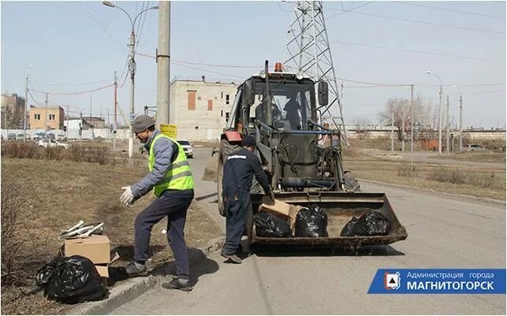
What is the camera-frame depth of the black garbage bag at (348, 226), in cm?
811.7
